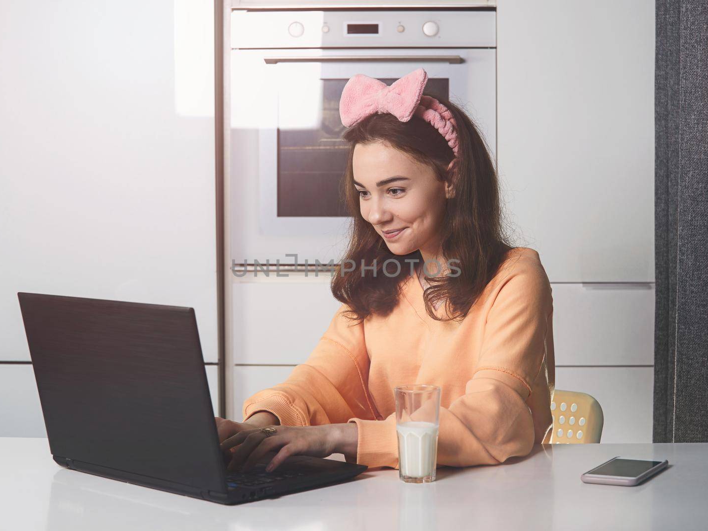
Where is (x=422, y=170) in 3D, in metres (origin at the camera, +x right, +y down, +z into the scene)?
(0.11, -0.16, 1.23)

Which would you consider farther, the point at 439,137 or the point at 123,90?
the point at 123,90

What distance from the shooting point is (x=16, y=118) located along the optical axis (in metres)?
2.12

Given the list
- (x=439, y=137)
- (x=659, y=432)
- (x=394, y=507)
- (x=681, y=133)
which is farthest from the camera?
(x=659, y=432)

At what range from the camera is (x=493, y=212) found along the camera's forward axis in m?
1.31

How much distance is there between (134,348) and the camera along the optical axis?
2.58 feet

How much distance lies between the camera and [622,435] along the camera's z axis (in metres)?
2.09

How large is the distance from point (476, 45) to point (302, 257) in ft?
2.48

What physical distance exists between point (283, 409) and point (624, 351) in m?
1.30

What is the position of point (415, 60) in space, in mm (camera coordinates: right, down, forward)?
(170, -564, 2075)

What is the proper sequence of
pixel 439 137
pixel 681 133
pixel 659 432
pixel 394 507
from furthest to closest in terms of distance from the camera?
pixel 659 432 → pixel 681 133 → pixel 439 137 → pixel 394 507

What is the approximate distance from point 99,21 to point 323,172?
75 centimetres

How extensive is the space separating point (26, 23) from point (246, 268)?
0.92 metres

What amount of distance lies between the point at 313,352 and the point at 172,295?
0.91 metres

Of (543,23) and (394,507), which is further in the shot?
(543,23)

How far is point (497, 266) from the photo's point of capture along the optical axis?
1.22m

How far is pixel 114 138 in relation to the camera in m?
2.10

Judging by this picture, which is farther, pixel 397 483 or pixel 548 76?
pixel 548 76

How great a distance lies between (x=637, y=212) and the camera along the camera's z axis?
208 cm

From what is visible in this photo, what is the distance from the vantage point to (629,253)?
81.9 inches

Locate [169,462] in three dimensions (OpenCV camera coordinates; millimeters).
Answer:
(-201, 214, 816)

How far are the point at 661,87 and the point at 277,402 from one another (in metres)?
1.48

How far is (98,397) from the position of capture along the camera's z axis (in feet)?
2.79
